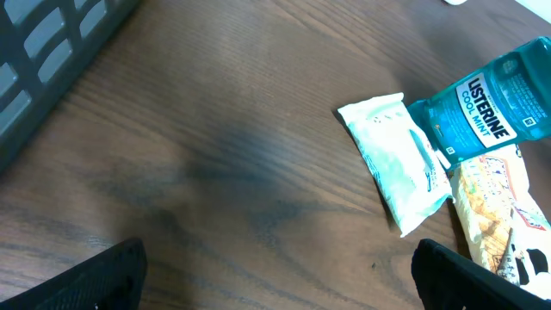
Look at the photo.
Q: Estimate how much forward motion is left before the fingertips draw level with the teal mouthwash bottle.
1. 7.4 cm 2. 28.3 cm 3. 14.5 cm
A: 3
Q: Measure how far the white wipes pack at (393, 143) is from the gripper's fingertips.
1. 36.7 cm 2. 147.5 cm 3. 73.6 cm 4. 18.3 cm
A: 4
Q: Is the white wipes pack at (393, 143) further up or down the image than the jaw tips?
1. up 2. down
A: 1
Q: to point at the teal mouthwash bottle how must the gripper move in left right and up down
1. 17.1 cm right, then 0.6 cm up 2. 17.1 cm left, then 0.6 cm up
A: 1
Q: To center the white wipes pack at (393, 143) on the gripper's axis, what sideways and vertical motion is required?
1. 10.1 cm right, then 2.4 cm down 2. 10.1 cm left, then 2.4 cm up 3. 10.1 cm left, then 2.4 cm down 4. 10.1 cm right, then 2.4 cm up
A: 1
